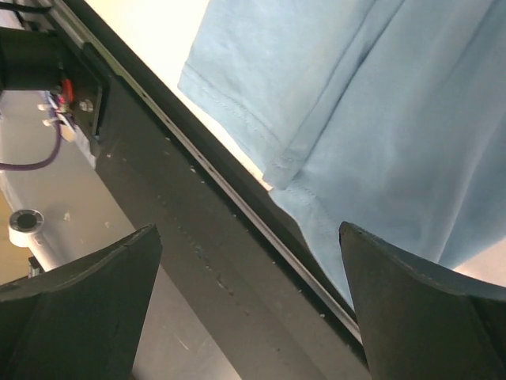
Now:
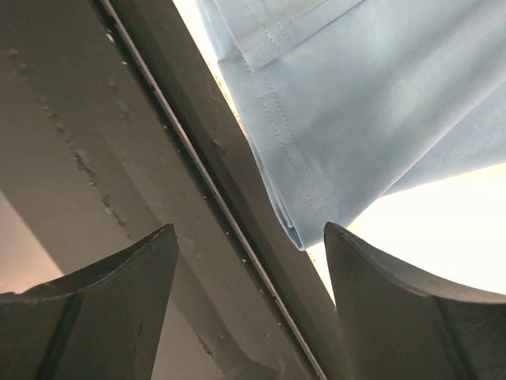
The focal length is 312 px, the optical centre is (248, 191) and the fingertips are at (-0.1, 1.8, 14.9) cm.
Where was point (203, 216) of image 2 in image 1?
[280, 278]
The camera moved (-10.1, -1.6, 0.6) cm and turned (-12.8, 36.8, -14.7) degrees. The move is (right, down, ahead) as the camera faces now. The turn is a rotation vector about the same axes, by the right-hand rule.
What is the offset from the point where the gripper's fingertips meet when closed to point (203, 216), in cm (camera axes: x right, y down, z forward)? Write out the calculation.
Same point in image 1: (280, 278)
Lens distortion: small
Without the rotation = (280, 278) rotated by (12.8, -36.8, 14.7) degrees = (47, 190)
Disparity in x = 47 − 203 = -156 px
Pixels from centre = 47 − 248 = -201 px
Depth = (focal length × move right − pixels from centre × move ahead) ÷ disparity = (312 × (-10.1) − (-201) × 0.6) ÷ (-156) = (-3151.2 − (-120.6)) ÷ (-156) = -3030.6 ÷ (-156) = 19.4 cm
Right of the camera = (x − centre x) × depth ÷ focal length = (203 − 248) × 19.4 ÷ 312 = -2.8 cm
Down from the camera = (y − centre y) × depth ÷ focal length = (216 − 191) × 19.4 ÷ 312 = 1.6 cm
From the fingertips = (right, down, depth) − fingertips = (-2.8, 1.6, 19.4) − (-0.1, 1.8, 14.9) = (-2.7, -0.2, 4.5) cm
Would the fingertips close on that exact spot? no
